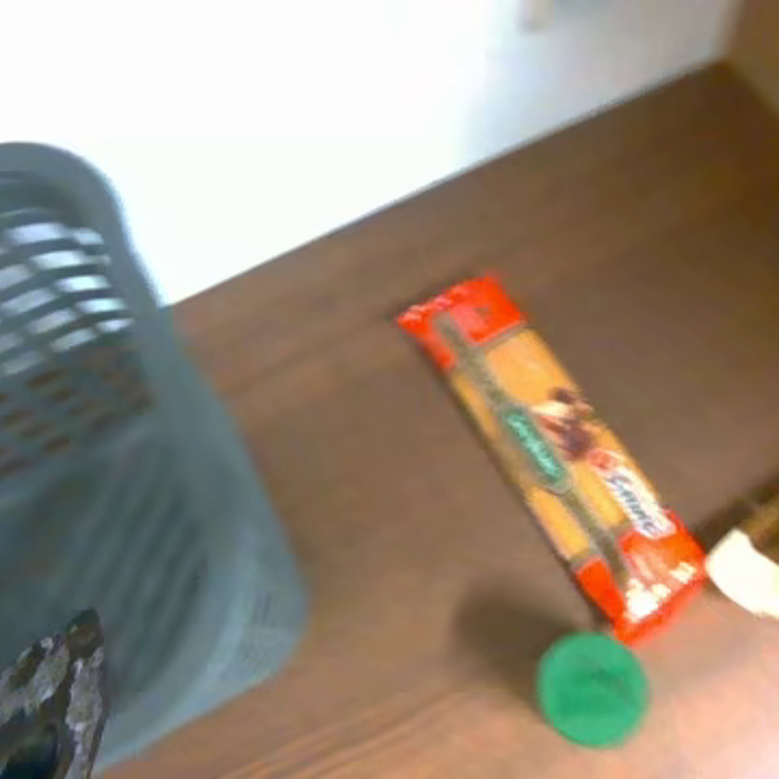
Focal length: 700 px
The estimate for the length of the orange pasta bag @ (626, 548) is 30.5 cm.
The orange pasta bag @ (626, 548) has a width of 7.8 cm.
The z-distance from the camera to the orange pasta bag @ (626, 548) is 50.2 cm.
